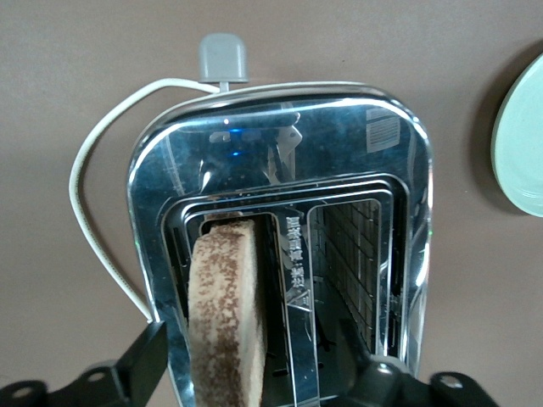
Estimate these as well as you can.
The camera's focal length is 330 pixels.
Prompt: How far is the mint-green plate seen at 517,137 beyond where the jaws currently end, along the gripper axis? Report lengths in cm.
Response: About 19.6 cm

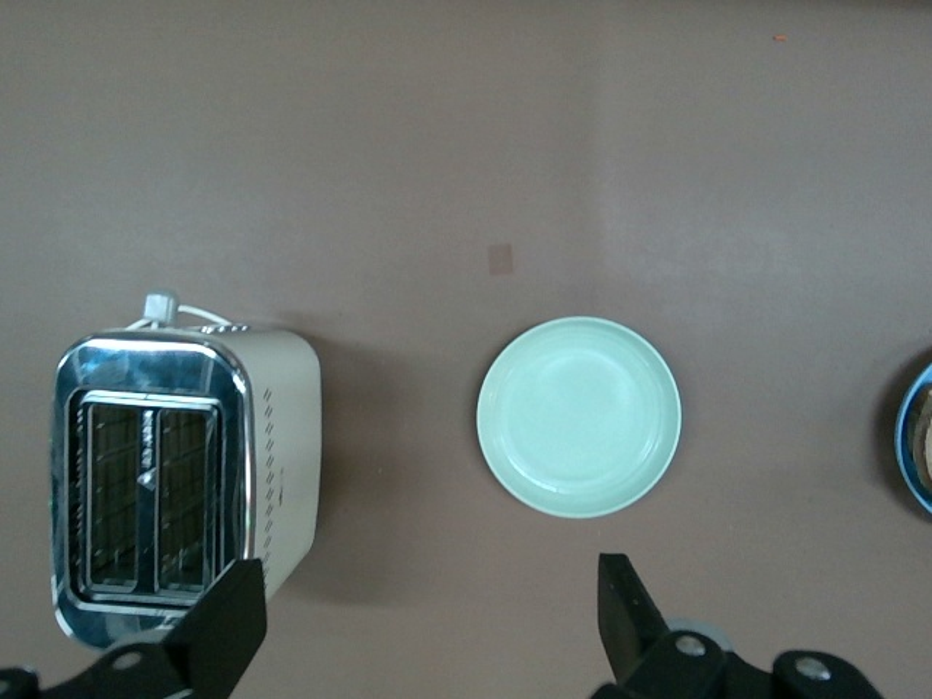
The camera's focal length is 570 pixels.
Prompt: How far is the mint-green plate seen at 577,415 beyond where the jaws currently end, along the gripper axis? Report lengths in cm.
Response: About 40.1 cm

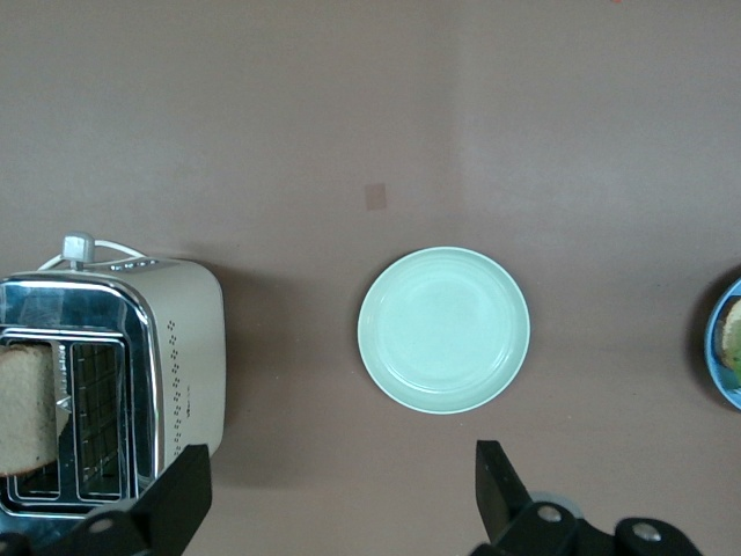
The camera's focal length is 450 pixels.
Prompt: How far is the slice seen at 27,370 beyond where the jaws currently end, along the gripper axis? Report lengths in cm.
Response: About 18.9 cm

